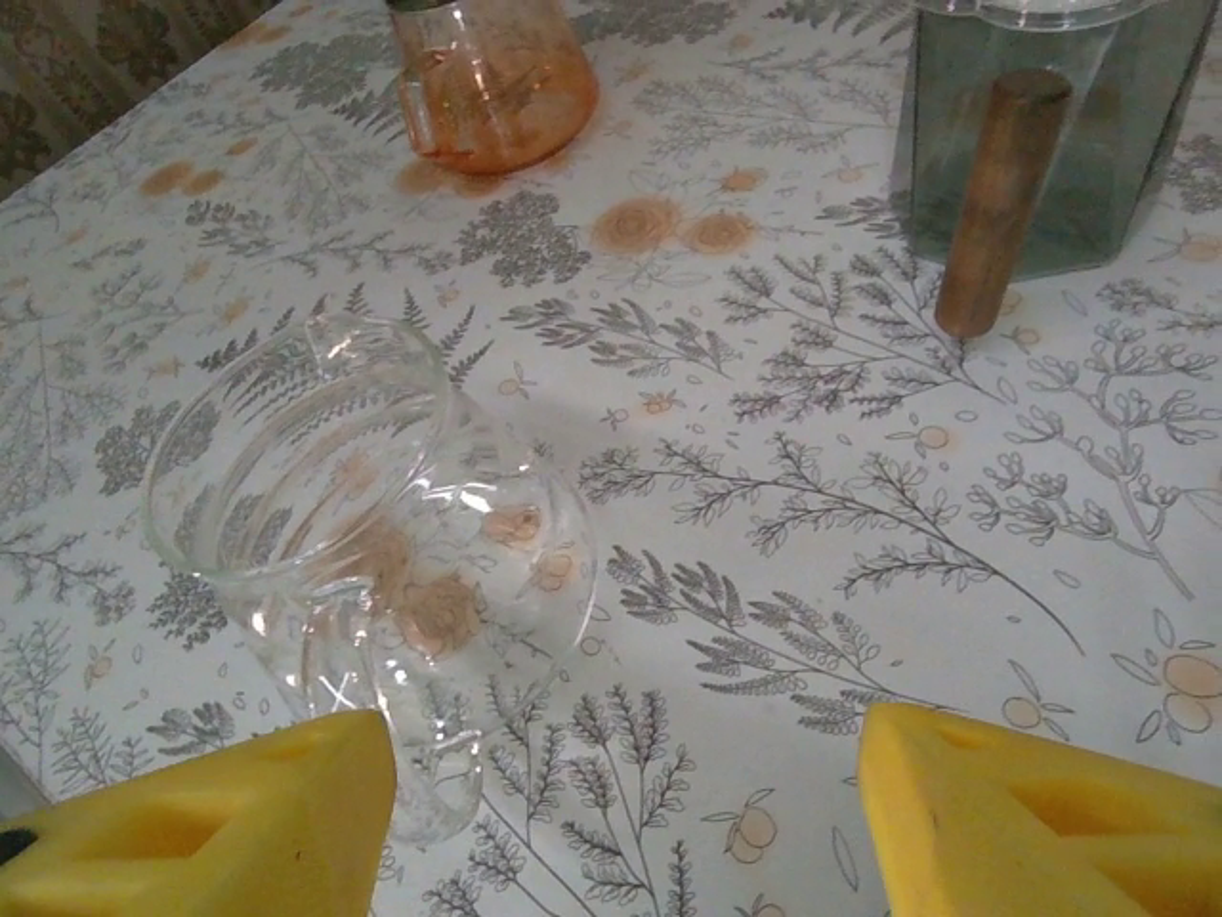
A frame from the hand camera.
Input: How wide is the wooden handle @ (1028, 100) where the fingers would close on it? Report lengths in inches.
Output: About 0.7 in.
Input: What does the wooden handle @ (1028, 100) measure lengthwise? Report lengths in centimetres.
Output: About 7.9 cm.
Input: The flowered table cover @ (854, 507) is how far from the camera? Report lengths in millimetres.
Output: About 234 mm.
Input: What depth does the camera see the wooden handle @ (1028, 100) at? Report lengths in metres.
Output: About 0.187 m.
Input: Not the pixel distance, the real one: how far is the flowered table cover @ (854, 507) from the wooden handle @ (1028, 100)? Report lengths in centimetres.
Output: About 12.0 cm.
